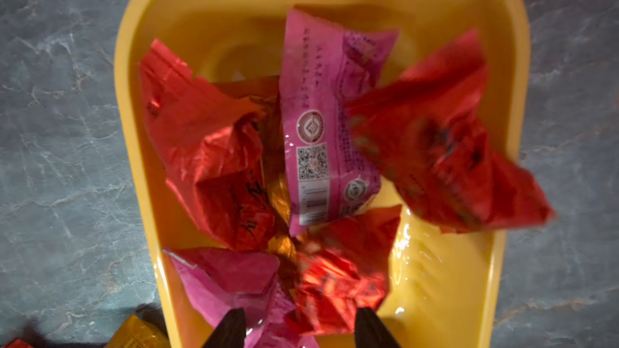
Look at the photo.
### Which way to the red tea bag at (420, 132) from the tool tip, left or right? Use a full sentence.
To center on the red tea bag at (420, 132), the arm must translate right.

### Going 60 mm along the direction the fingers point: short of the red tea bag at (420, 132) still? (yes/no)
no

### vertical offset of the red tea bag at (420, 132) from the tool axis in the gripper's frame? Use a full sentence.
The TCP, moving up or down in the tool frame to center on the red tea bag at (420, 132), needs to go 64 mm up.

